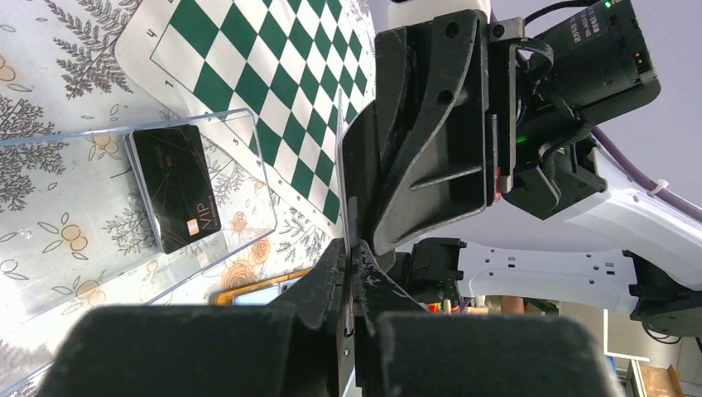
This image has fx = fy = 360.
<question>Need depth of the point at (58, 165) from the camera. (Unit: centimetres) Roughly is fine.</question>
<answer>20 cm.</answer>
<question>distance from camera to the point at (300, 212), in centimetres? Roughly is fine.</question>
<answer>41 cm.</answer>
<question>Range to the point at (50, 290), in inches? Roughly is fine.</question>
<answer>8 in.</answer>
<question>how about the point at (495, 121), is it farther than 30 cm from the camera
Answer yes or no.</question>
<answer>No.</answer>
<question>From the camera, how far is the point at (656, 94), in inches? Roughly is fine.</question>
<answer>9 in.</answer>
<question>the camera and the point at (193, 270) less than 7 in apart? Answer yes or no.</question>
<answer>No.</answer>
